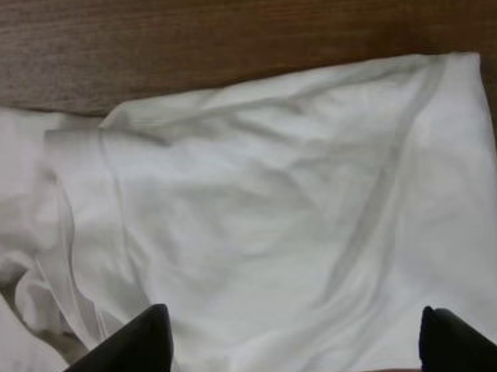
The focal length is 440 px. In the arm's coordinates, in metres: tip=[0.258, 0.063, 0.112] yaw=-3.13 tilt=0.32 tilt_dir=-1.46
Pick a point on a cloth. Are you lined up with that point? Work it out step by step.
Cloth: at (277, 204)
Where the gripper would land: (314, 215)
Gap right in the image ≈ -0.017 m
Gap up in the image ≈ 0.005 m
Image right, in the arm's axes = (cos(yaw), sin(yaw)) = (cos(-3.13), sin(-3.13)) = (-1.000, -0.012)
Image up, in the arm's axes = (-sin(yaw), cos(yaw)) = (0.012, -1.000)
Move = gap right × image right + gap up × image up = -0.017 × (-1.000, -0.012) + 0.005 × (0.012, -1.000) = (0.017, -0.005) m
New position = tip + move = (0.258, 0.063) + (0.017, -0.005) = (0.275, 0.058) m
Distance to move = √(0.017² + (-0.005)²) = 0.018 m
Lined up (within 0.02 m)? 0.018 < 0.02, so yes
